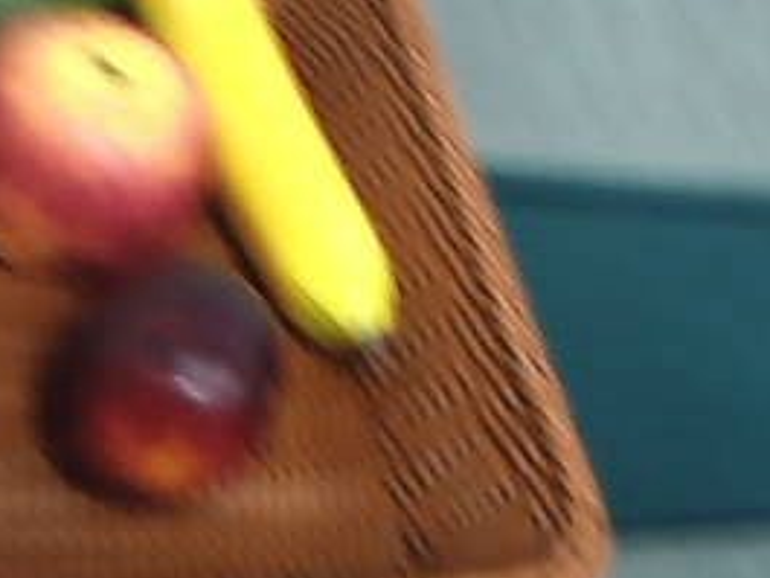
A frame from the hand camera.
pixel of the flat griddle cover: Not in view.
